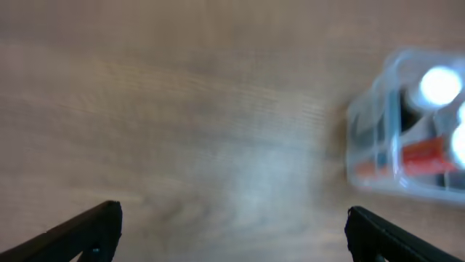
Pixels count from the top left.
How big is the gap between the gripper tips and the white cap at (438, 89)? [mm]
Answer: ~202 millimeters.
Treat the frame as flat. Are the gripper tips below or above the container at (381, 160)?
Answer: Below.
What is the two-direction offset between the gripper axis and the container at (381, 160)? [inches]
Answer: Right by 5.1 inches and down by 1.6 inches.
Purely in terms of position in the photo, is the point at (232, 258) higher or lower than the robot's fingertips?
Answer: Lower.
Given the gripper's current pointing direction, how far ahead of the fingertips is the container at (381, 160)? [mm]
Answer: ~103 millimeters.
